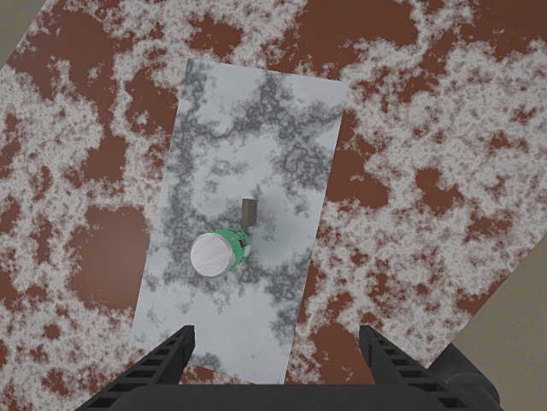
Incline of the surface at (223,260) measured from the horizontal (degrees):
1
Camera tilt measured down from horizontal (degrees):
82
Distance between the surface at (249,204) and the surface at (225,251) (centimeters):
9.1
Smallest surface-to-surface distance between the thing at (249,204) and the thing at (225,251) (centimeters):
1.7
